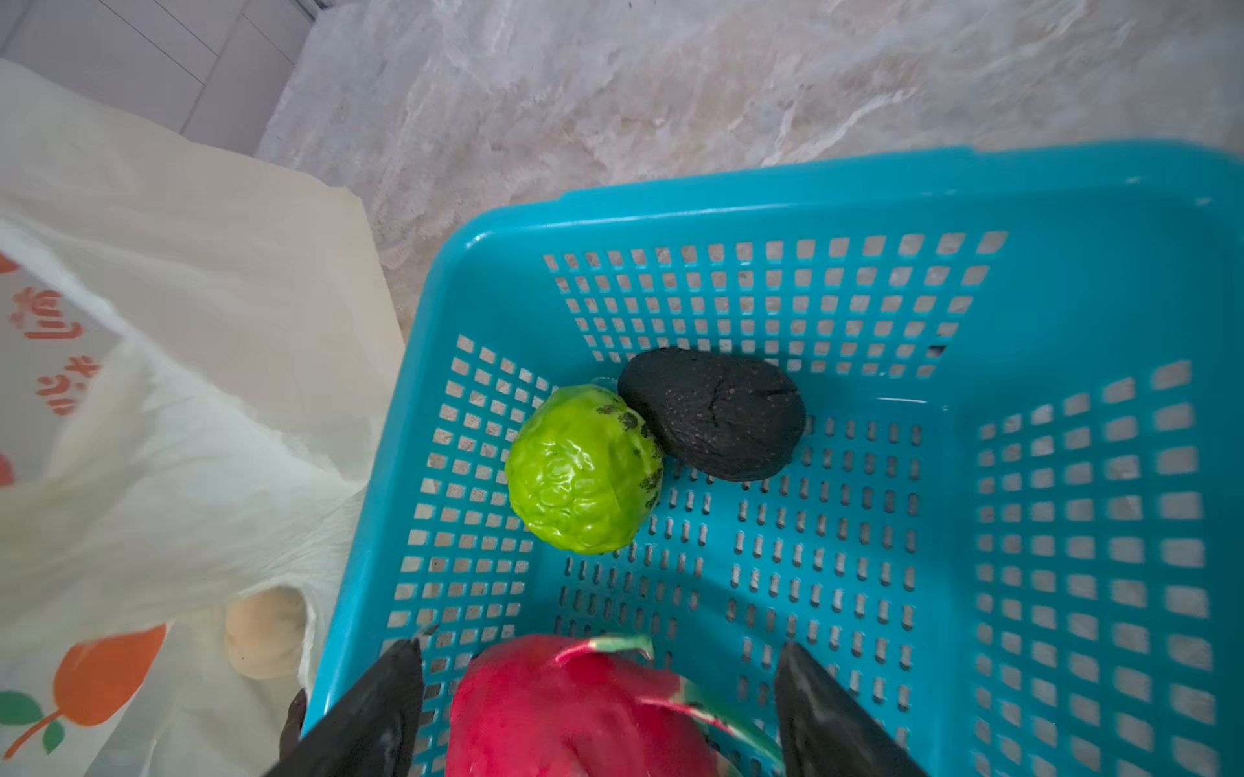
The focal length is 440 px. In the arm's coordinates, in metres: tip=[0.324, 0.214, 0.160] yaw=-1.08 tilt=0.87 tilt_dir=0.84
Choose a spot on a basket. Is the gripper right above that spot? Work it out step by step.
Basket: at (991, 309)
Where the gripper would land: (715, 602)
Offset right in the image ≈ 0.113 m
Offset up in the image ≈ 0.097 m
Image right, in the arm's axes = (cos(yaw), sin(yaw)) = (cos(-1.08), sin(-1.08)) = (0.471, -0.882)
Image up, in the arm's axes = (-sin(yaw), cos(yaw)) = (0.882, 0.471)
Move = offset right * image right + offset up * image up = 0.113 * (0.471, -0.882) + 0.097 * (0.882, 0.471) = (0.139, -0.054) m
New position = tip + move = (0.324, 0.214) + (0.139, -0.054) = (0.463, 0.160) m
Distance to move = sqrt(0.139^2 + (-0.054)^2) = 0.149 m
Lined up (within 0.02 m)? 0.149 >= 0.02, so no
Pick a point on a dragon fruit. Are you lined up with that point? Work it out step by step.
Dragon fruit: at (559, 710)
Where the gripper would land: (715, 602)
Offset right in the image ≈ -0.046 m
Offset up in the image ≈ -0.030 m
Image right, in the arm's axes = (cos(yaw), sin(yaw)) = (cos(-1.08), sin(-1.08)) = (0.471, -0.882)
Image up, in the arm's axes = (-sin(yaw), cos(yaw)) = (0.882, 0.471)
Move = offset right * image right + offset up * image up = -0.046 * (0.471, -0.882) + (-0.030) * (0.882, 0.471) = (-0.048, 0.026) m
New position = tip + move = (0.324, 0.214) + (-0.048, 0.026) = (0.276, 0.240) m
Distance to move = sqrt((-0.048)^2 + 0.026^2) = 0.055 m
Lined up (within 0.02 m)? 0.055 >= 0.02, so no
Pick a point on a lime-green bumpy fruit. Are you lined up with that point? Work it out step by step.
Lime-green bumpy fruit: at (585, 467)
Where the gripper would land: (715, 602)
Offset right in the image ≈ -0.041 m
Offset up in the image ≈ 0.053 m
Image right, in the arm's axes = (cos(yaw), sin(yaw)) = (cos(-1.08), sin(-1.08)) = (0.471, -0.882)
Image up, in the arm's axes = (-sin(yaw), cos(yaw)) = (0.882, 0.471)
Move = offset right * image right + offset up * image up = -0.041 * (0.471, -0.882) + 0.053 * (0.882, 0.471) = (0.027, 0.061) m
New position = tip + move = (0.324, 0.214) + (0.027, 0.061) = (0.351, 0.275) m
Distance to move = sqrt(0.027^2 + 0.061^2) = 0.067 m
Lined up (within 0.02 m)? 0.067 >= 0.02, so no
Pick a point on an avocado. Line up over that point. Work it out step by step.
Avocado: at (719, 406)
Where the gripper would land: (715, 602)
Offset right in the image ≈ 0.015 m
Offset up in the image ≈ 0.079 m
Image right, in the arm's axes = (cos(yaw), sin(yaw)) = (cos(-1.08), sin(-1.08)) = (0.471, -0.882)
Image up, in the arm's axes = (-sin(yaw), cos(yaw)) = (0.882, 0.471)
Move = offset right * image right + offset up * image up = 0.015 * (0.471, -0.882) + 0.079 * (0.882, 0.471) = (0.077, 0.024) m
New position = tip + move = (0.324, 0.214) + (0.077, 0.024) = (0.401, 0.238) m
Distance to move = sqrt(0.077^2 + 0.024^2) = 0.081 m
Already lined up (within 0.02 m)? 0.081 >= 0.02, so no
